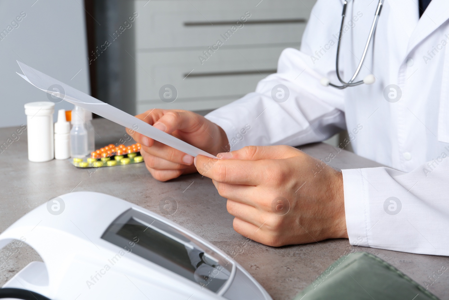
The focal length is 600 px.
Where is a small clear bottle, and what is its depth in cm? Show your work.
Location: (78, 134)
Endpoints: (77, 106), (79, 157)
Apparent size = √((79 − 77)² + (157 − 106)²) = 51 px
Actual size ≈ 7.7 cm
Depth = focal length × actual size / apparent size = 600 × 7.7 / 51 = 90.6 cm
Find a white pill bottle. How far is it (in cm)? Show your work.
Location: (40, 131)
Endpoints: (39, 102), (41, 162)
Apparent size = √((41 − 39)² + (162 − 102)²) = 60 px
Actual size ≈ 8.9 cm
Depth = focal length × actual size / apparent size = 600 × 8.9 / 60 = 89.0 cm
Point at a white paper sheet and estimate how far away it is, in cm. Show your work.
Location: (104, 110)
Endpoints: (18, 62), (215, 157)
Apparent size = √((215 − 18)² + (157 − 62)²) = 219 px
Actual size ≈ 23.3 cm
Depth = focal length × actual size / apparent size = 600 × 23.3 / 219 = 63.8 cm
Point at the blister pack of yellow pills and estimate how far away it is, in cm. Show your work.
Location: (111, 157)
Endpoints: (71, 162), (139, 152)
Apparent size = √((139 − 71)² + (162 − 152)²) = 69 px
Actual size ≈ 10.2 cm
Depth = focal length × actual size / apparent size = 600 × 10.2 / 69 = 88.7 cm
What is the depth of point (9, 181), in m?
0.819
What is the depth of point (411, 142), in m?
0.901
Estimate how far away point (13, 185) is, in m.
0.806
